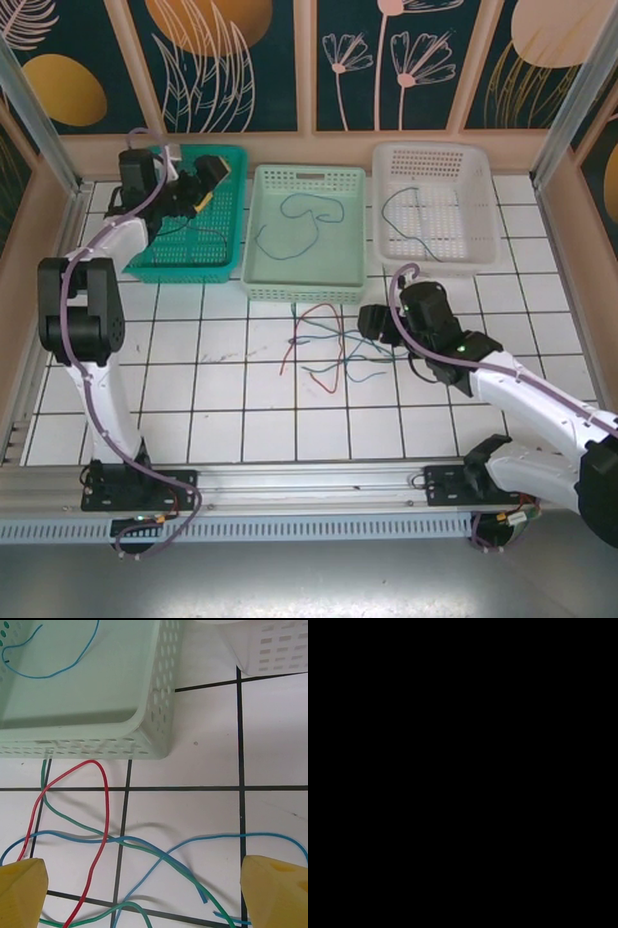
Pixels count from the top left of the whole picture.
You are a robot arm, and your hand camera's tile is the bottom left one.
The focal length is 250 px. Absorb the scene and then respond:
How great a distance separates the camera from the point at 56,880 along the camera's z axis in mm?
230

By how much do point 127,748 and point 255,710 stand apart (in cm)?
11.3

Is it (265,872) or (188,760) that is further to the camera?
(188,760)

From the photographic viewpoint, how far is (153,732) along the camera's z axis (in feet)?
0.626

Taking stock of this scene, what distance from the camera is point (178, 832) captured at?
209mm

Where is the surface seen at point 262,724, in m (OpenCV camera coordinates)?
(0.089, -0.041, 0.215)

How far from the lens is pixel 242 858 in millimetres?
188

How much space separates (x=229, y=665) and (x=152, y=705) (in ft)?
0.351

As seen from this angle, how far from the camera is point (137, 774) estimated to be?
0.237 meters

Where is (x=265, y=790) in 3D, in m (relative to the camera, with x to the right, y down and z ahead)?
(0.084, 0.013, 0.198)

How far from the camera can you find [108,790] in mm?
241

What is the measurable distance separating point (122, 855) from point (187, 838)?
2.33 inches

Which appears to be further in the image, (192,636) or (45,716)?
(45,716)

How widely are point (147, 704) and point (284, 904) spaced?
0.124 meters

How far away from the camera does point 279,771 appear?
0.199 metres

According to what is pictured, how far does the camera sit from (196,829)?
0.205m

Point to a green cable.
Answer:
[154,853]

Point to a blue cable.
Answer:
(232,836)

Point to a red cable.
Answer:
(107, 813)

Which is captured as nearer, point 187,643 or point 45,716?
point 187,643
